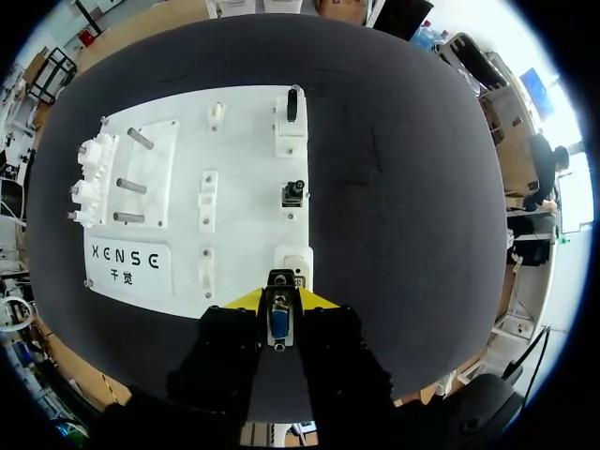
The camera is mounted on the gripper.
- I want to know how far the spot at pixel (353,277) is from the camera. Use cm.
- 19.2 cm
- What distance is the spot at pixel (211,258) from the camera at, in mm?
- 173 mm
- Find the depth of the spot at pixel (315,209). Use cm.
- 19.3 cm
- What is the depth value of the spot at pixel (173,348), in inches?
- 6.6 in
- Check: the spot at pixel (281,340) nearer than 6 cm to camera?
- no
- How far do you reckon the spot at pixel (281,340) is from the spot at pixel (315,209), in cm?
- 12.8 cm
